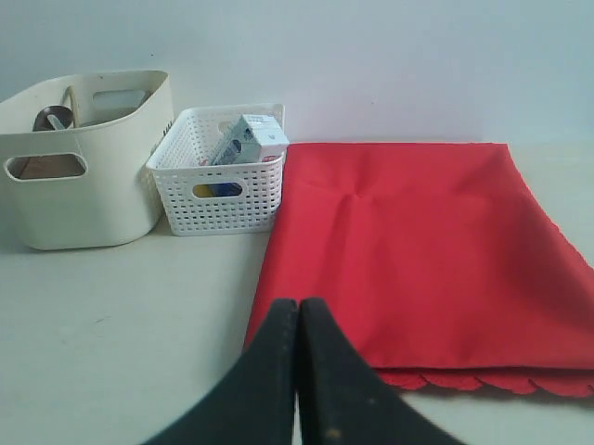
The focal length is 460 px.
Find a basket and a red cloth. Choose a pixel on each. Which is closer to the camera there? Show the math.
Basket: at (188, 144), depth: about 63.9 cm
Red cloth: at (438, 263), depth: about 43.9 cm
Depths: 43.9 < 63.9
Closer: red cloth
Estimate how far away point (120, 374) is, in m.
0.351
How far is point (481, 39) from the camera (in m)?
0.616
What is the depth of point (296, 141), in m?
0.697
